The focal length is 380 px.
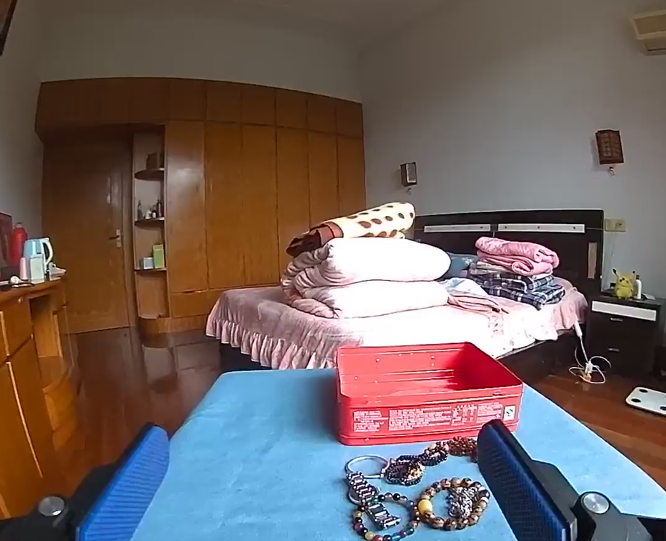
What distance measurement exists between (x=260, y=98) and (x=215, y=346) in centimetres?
256.9

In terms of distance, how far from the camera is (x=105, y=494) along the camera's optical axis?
0.065 meters

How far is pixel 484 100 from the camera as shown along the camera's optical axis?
2972 millimetres

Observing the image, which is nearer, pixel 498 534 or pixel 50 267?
pixel 498 534

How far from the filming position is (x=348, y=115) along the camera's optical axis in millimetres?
4286

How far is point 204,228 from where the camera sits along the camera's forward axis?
351.1 cm

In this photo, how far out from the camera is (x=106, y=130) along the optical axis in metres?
3.097

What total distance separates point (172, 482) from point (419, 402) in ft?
0.996

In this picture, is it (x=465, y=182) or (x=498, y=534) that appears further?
(x=465, y=182)

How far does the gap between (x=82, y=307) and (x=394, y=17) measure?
4.569 meters

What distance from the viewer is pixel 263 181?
379.8cm

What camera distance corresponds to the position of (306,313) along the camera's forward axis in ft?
5.260

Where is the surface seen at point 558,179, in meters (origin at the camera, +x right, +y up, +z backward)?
(1.697, 0.729, -2.472)

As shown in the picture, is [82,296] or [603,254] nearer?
[603,254]

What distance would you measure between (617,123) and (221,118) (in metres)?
3.486

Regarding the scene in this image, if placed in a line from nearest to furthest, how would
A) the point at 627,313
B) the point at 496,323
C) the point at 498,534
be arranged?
the point at 498,534 → the point at 496,323 → the point at 627,313

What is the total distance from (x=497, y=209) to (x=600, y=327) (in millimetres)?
1377

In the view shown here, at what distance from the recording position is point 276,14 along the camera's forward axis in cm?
351.0

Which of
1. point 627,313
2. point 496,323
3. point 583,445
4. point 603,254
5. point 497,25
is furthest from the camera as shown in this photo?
point 497,25

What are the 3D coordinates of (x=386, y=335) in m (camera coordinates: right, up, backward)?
(0.187, -0.225, -1.306)

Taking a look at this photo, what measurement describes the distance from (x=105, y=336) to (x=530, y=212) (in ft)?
13.098

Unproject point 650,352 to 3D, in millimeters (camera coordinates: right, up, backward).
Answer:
(1852, -404, -1604)

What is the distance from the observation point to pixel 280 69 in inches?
150.17
